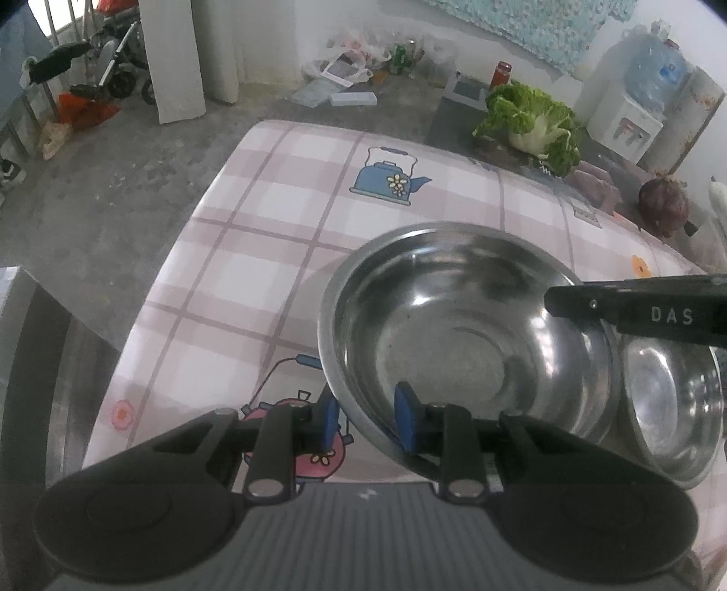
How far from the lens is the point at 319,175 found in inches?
10.92

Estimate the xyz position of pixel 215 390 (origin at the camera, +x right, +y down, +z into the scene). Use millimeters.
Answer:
(-92, 49, 188)

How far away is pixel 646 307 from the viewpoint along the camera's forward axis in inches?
4.78

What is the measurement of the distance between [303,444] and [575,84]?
6.631 feet

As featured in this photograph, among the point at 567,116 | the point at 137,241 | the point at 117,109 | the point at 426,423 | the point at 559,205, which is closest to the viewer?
the point at 426,423

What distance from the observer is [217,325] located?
20.7 cm

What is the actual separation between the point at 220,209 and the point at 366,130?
1.021 meters

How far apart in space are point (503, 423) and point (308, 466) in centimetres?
12.4

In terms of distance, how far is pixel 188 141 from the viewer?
1.015 meters

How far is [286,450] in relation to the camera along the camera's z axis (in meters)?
0.075

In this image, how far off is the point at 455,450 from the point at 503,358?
132 millimetres

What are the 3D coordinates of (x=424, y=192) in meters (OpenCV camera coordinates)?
(0.050, -0.102, 0.280)

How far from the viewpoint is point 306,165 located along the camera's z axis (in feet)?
0.926

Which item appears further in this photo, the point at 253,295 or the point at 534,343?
the point at 253,295

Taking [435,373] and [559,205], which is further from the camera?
[559,205]

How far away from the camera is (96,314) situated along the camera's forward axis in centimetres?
68.3

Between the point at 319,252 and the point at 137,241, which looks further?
the point at 137,241

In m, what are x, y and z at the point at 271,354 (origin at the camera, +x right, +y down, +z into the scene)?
(-0.059, 0.028, 0.202)

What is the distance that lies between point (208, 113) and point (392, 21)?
3.411 feet

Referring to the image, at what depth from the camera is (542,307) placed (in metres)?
0.196

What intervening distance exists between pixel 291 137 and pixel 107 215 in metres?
0.950

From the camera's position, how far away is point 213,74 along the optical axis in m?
1.014

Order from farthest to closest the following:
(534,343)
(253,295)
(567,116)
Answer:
(567,116) → (253,295) → (534,343)
